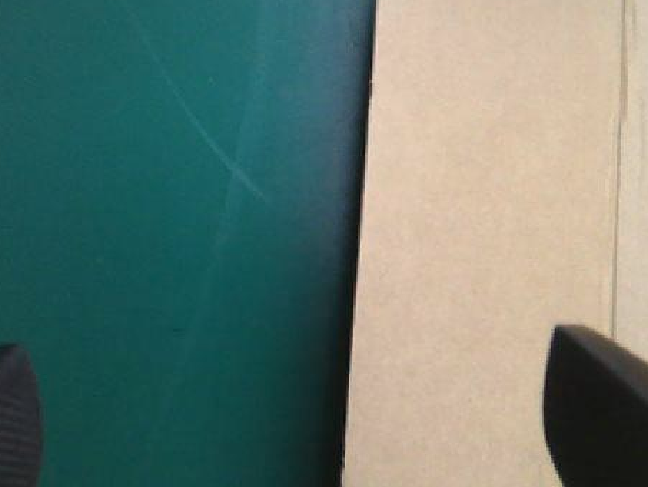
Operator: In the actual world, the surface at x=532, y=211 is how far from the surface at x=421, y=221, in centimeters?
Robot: 4.7cm
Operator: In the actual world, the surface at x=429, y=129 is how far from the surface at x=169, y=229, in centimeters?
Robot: 10.7cm
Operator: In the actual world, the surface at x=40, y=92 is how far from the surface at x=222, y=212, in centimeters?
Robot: 9.0cm
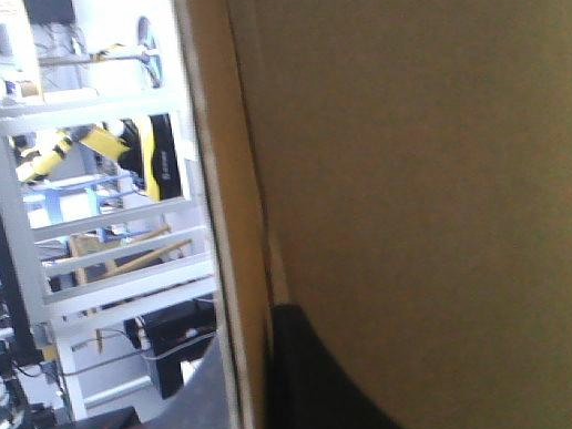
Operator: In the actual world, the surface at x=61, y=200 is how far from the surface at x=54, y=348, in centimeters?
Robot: 231.8cm
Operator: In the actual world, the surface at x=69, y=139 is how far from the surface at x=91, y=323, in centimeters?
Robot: 207.0cm
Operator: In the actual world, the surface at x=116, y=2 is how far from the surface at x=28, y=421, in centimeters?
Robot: 241.0cm
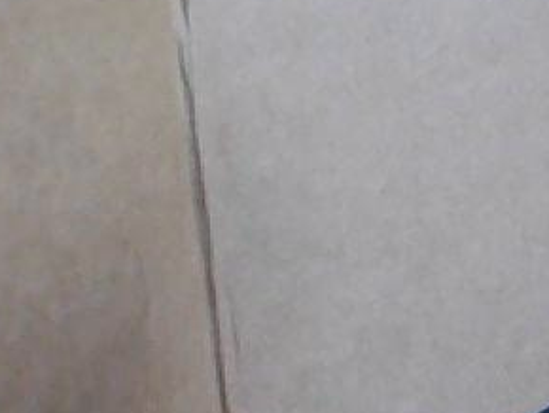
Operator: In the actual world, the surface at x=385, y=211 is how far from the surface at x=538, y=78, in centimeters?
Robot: 4.9cm
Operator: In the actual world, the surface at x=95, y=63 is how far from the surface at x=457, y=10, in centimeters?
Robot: 8.1cm
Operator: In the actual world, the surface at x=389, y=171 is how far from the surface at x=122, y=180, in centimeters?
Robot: 6.0cm
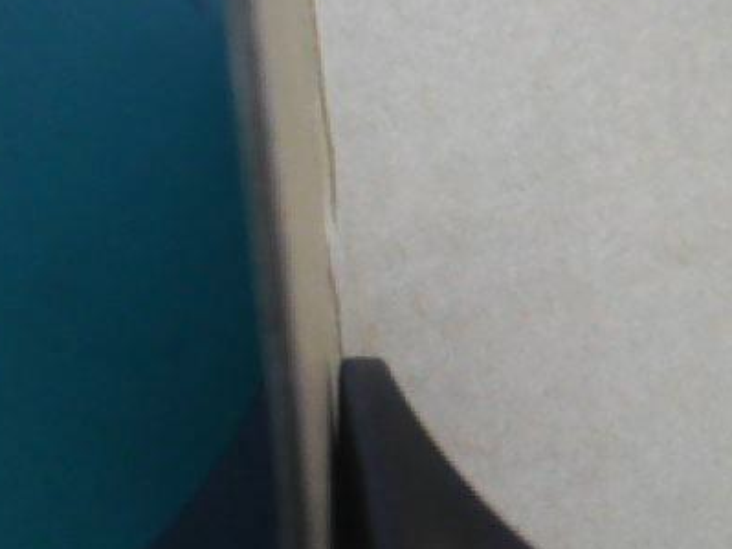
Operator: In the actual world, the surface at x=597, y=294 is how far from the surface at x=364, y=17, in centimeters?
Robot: 8.7cm
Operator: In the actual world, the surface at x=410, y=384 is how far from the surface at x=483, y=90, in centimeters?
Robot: 7.5cm
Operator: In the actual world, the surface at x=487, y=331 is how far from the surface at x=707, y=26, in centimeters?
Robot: 8.7cm
